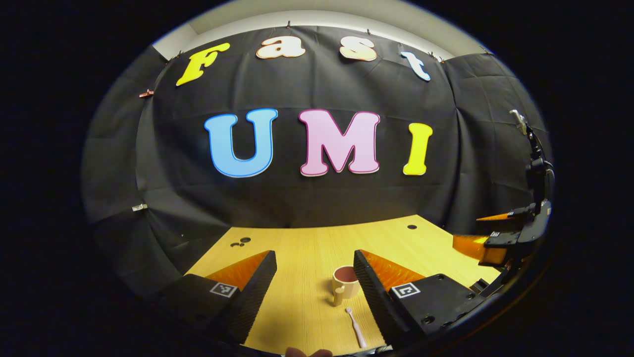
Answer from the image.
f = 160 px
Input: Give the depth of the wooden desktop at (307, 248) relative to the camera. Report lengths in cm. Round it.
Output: 59 cm
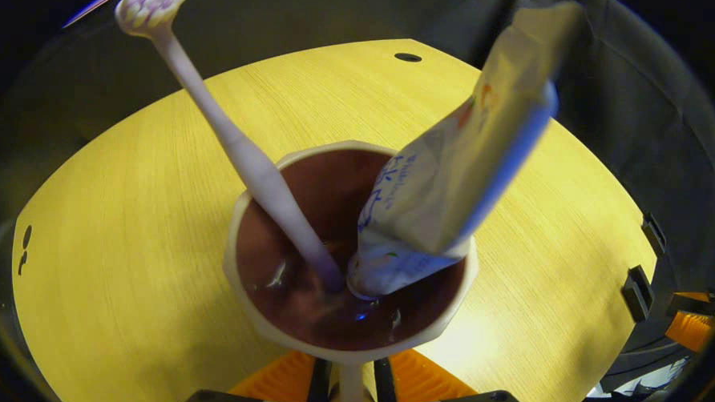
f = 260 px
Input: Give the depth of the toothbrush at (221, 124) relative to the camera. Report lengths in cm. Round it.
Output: 6 cm
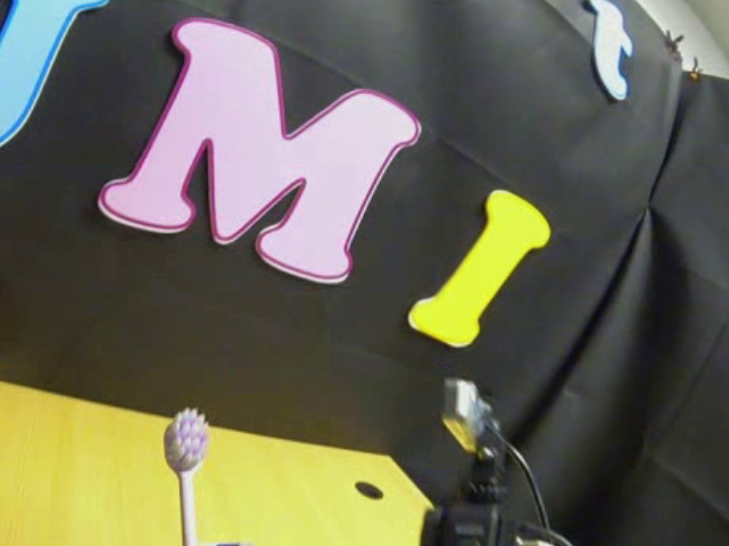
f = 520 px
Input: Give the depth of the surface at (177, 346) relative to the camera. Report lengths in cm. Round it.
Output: 64 cm
